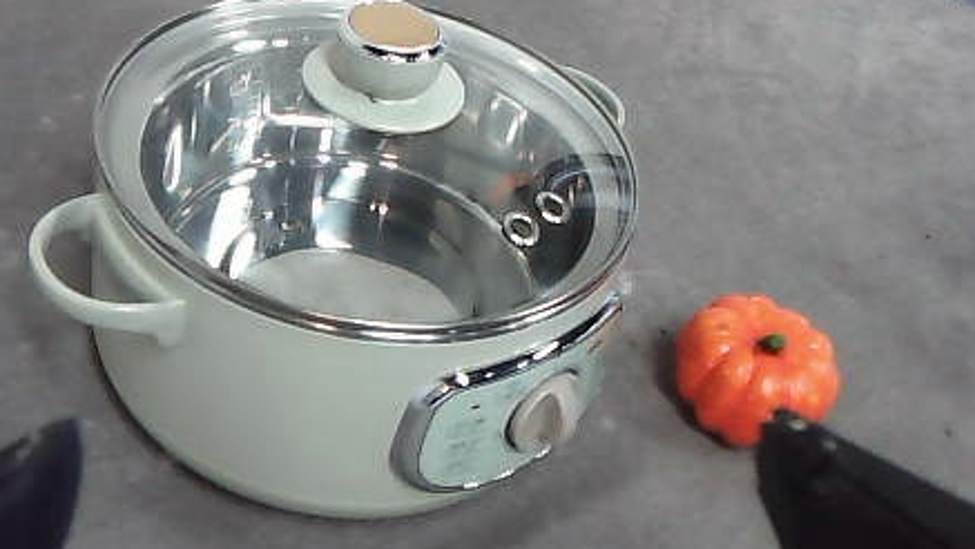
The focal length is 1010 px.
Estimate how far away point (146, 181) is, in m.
0.417
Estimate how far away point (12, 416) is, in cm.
47.3
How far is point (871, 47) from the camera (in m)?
0.902
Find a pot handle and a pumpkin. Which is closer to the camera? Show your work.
Pot handle: at (143, 318), depth ≈ 37.6 cm
Pumpkin: at (753, 358), depth ≈ 50.7 cm
Compare the depths: 37.6 < 50.7
Answer: pot handle
